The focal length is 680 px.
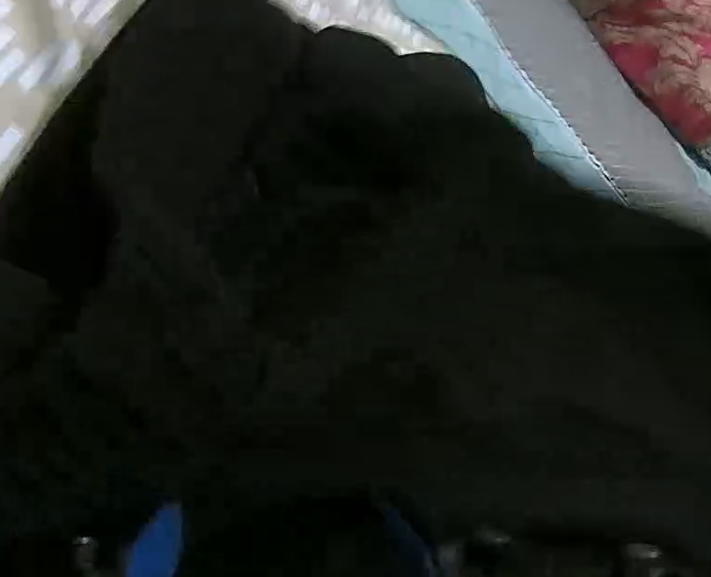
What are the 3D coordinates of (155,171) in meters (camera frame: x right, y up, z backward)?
(-0.045, 0.027, -0.150)

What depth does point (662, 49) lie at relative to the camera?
1.971ft

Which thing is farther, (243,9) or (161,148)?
(243,9)

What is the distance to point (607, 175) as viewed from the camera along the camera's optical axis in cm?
46.6

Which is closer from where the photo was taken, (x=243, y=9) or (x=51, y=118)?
(x=51, y=118)

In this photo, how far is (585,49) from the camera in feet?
1.857

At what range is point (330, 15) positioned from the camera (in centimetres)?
27.4

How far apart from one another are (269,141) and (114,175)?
4.9cm

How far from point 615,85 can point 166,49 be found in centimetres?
52.8

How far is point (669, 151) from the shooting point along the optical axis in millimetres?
642

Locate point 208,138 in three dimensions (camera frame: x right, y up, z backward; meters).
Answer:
(-0.035, 0.037, -0.163)

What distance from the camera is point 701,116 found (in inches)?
25.55

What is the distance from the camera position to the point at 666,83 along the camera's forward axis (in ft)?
2.054

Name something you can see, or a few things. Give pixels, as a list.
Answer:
- black pants (361, 286)

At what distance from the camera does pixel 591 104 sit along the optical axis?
20.01 inches

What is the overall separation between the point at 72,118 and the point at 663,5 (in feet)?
1.963

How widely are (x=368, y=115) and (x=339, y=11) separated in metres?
0.113
